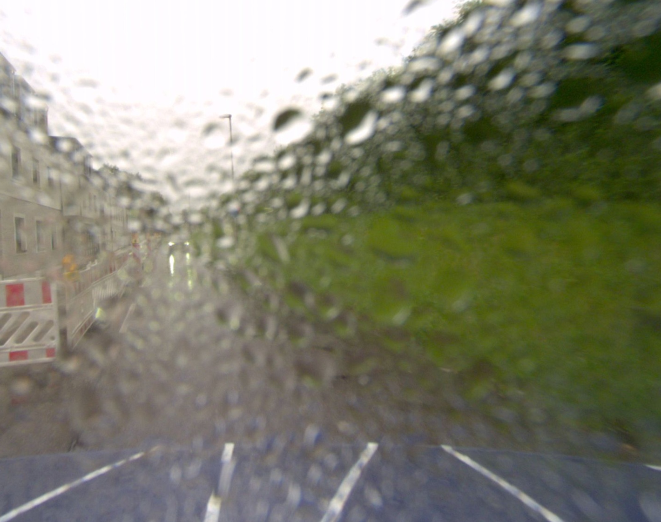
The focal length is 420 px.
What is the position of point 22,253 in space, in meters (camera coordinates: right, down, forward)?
(-12.22, -0.21, 14.52)

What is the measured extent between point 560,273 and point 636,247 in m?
0.84

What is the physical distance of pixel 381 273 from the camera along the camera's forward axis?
8962 millimetres

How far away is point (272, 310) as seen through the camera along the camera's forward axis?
9.07 m

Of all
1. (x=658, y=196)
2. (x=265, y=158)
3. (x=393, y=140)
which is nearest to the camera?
(x=658, y=196)

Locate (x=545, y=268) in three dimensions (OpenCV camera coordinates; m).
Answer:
(2.77, 0.07, 6.66)

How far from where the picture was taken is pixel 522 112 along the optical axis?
8724 mm

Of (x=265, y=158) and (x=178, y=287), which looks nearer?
(x=178, y=287)

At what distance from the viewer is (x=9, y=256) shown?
1305 centimetres

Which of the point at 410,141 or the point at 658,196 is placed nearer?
the point at 658,196

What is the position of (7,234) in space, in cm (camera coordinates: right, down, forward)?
(-1157, -87, 1295)

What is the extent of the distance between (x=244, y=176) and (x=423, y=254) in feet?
86.1

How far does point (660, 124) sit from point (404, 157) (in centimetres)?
591

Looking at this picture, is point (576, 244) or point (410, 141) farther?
point (410, 141)

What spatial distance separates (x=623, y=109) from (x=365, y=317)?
4738 millimetres

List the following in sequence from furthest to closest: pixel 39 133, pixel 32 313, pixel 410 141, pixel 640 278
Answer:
pixel 39 133, pixel 410 141, pixel 640 278, pixel 32 313

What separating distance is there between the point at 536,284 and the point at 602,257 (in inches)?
32.1

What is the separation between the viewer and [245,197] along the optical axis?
34.1 m

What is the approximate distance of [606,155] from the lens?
774 cm

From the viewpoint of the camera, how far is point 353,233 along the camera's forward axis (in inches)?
502

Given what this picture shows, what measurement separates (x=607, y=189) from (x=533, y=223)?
3.48ft

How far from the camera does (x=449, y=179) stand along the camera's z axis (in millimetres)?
11194

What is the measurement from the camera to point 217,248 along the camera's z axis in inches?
1093
